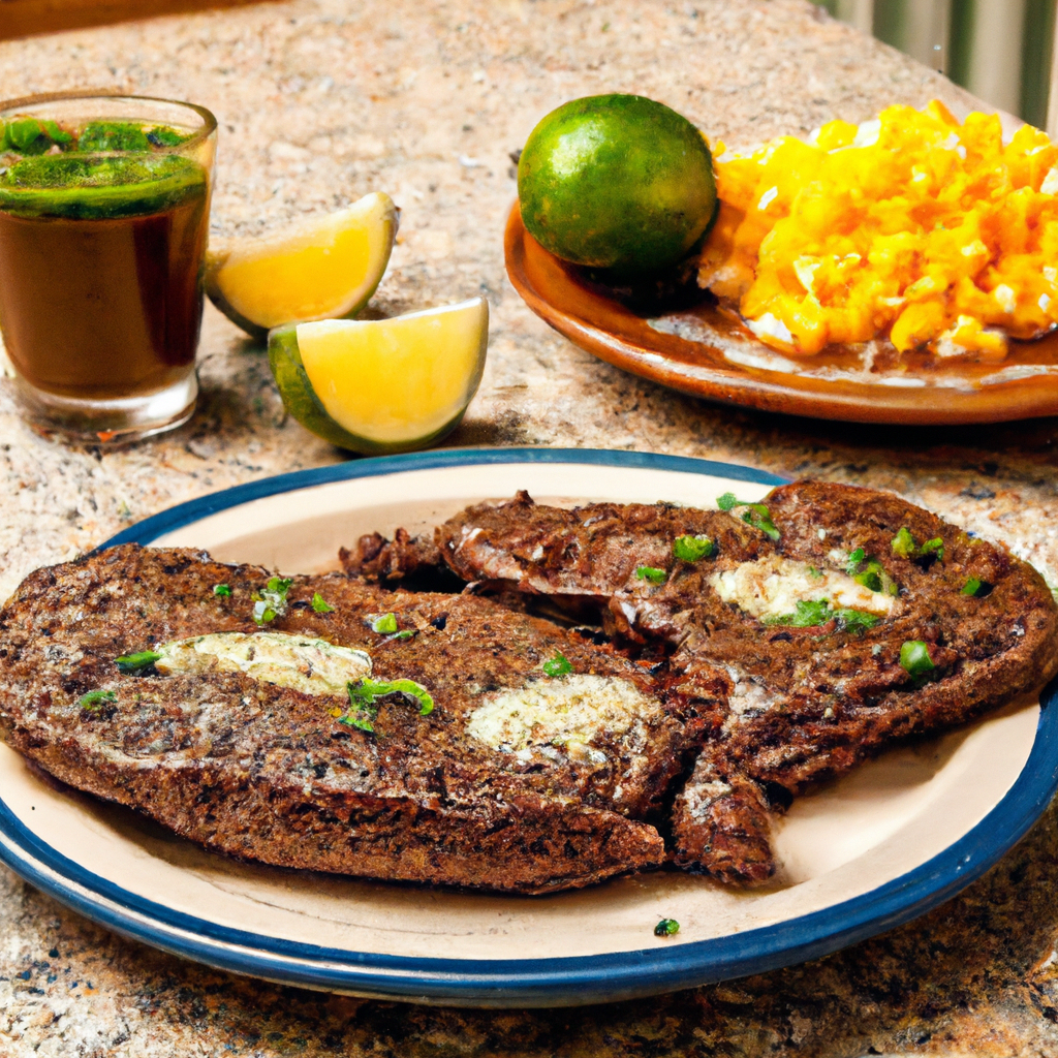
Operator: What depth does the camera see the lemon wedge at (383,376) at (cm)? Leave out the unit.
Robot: 50.1
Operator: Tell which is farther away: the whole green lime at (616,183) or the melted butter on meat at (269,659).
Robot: whole green lime
